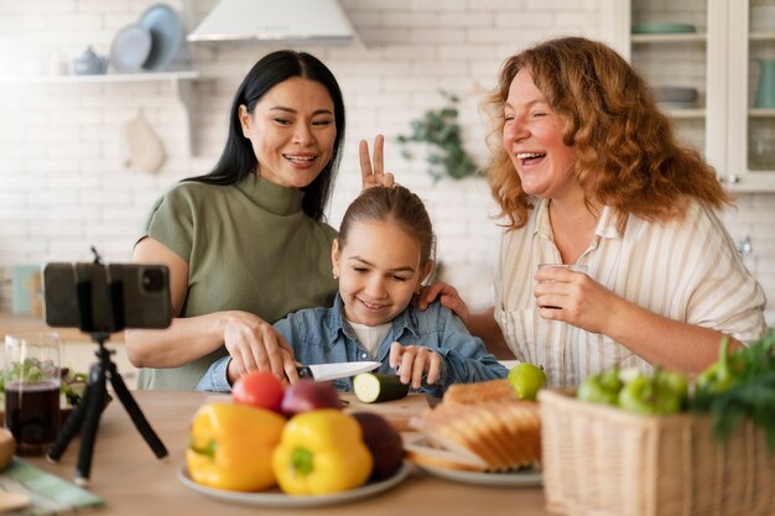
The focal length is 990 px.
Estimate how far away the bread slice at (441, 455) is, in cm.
147.0
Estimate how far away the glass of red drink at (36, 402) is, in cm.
166.7
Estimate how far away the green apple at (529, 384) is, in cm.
179.3
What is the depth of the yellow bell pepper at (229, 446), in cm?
137.3
